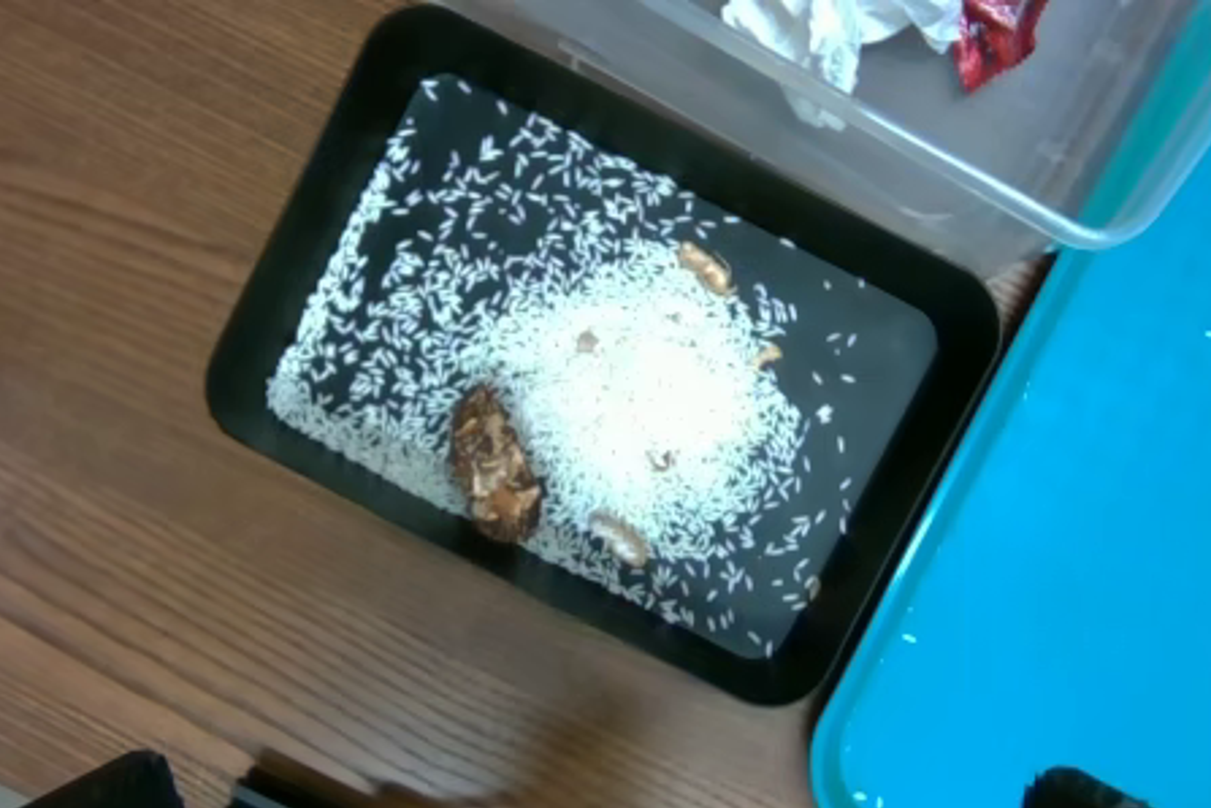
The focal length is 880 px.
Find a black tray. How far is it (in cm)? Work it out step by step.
Location: (423, 44)
Edges: (291, 202), (916, 514)
Apparent size = sqrt((916 - 291)^2 + (514 - 202)^2) = 699 px
Physical size ≈ 28.4 cm
Depth = focal length * physical size / apparent size = 880 * 28.4 / 699 = 35.8 cm
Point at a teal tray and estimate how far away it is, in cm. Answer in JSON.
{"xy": [1171, 622], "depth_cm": 37.1}
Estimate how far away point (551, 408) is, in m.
0.376
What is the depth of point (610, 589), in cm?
37.9
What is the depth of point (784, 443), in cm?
37.4
